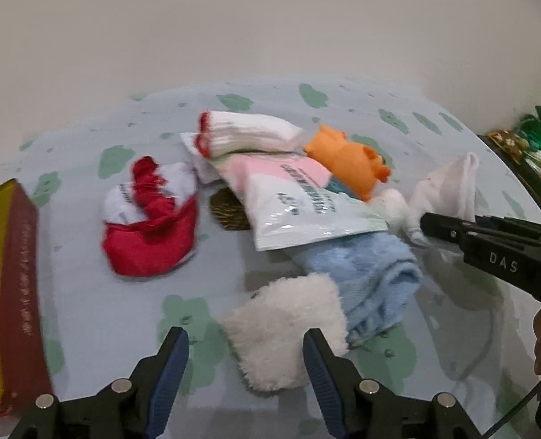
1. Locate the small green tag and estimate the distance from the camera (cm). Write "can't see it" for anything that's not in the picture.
can't see it
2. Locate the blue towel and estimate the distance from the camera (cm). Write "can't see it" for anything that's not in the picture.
(365, 273), 14.9 cm
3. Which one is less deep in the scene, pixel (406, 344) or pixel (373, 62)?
pixel (406, 344)
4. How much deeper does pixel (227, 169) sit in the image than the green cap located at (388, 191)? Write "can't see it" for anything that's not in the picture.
can't see it
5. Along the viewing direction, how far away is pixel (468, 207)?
~16.7 cm
